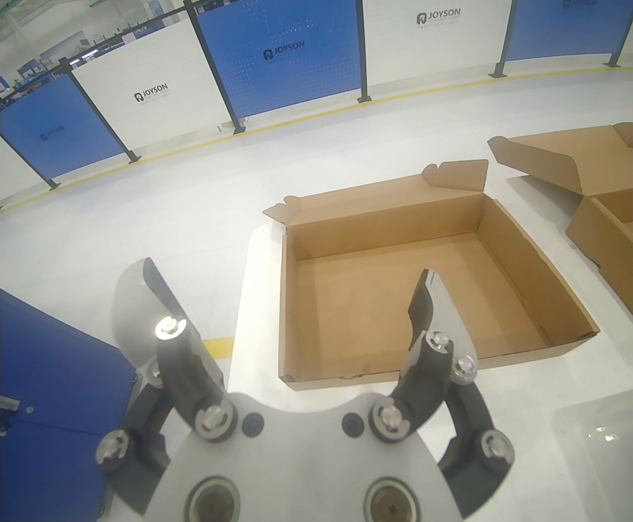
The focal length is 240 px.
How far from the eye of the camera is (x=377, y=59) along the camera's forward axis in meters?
2.400

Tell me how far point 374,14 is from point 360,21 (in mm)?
140

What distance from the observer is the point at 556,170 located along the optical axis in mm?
344

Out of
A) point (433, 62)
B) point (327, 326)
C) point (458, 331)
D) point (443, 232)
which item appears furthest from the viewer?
point (433, 62)

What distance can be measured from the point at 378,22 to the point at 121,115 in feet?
9.767

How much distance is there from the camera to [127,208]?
2222 mm

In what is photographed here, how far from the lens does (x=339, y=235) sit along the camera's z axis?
1.278 ft

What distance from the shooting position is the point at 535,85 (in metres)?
2.204

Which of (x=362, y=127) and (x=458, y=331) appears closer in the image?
(x=458, y=331)

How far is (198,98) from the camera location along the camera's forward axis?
8.513 ft

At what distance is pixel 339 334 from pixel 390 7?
310.6cm

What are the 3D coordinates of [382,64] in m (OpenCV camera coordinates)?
(0.810, -2.109, 2.437)

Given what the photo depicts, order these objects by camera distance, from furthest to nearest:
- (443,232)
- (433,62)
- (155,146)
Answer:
(155,146), (433,62), (443,232)

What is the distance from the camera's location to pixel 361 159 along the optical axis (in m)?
1.919

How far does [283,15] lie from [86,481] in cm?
340.6

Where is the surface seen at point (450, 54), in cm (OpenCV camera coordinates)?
(154.4, -220.5, 235.7)

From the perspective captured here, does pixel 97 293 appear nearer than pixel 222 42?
Yes

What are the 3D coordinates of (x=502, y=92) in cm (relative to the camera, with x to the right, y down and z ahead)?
(198.2, -170.2, 221.0)

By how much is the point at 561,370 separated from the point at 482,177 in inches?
11.00

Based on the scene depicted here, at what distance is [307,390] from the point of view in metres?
0.286

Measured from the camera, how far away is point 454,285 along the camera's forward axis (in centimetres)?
32.9

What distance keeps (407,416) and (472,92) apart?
3.354 meters

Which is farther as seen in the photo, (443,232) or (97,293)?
(97,293)
